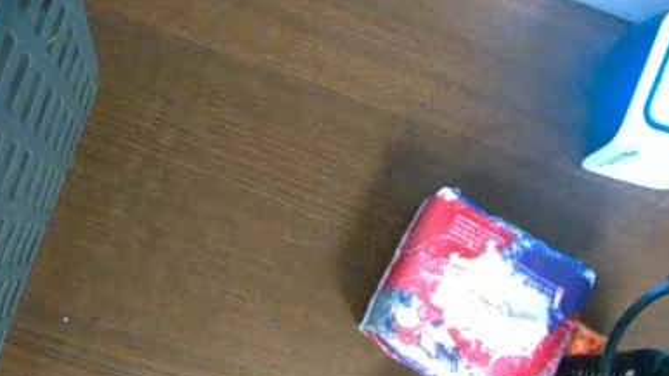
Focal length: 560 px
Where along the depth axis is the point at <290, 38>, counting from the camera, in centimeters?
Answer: Looks like 47.3 cm.
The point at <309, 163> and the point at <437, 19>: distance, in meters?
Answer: 0.168 m or so.
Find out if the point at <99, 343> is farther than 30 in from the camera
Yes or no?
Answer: No
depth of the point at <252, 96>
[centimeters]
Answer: That's 45.9 cm.
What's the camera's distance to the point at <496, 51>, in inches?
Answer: Roughly 19.8 in.
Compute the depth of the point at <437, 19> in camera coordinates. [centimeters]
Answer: Close to 49.9 cm.
